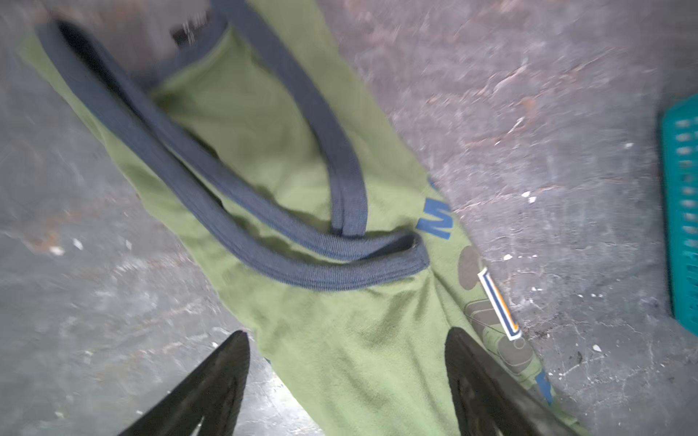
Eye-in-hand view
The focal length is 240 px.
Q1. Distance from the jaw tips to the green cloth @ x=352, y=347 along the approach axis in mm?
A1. 68 mm

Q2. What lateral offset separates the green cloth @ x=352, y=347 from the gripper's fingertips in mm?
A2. Right by 5 mm

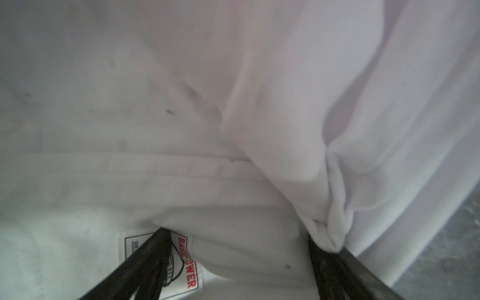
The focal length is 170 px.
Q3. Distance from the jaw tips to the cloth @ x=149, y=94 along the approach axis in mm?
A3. 23 mm

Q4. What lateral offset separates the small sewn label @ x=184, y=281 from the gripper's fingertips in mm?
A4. Left by 31 mm

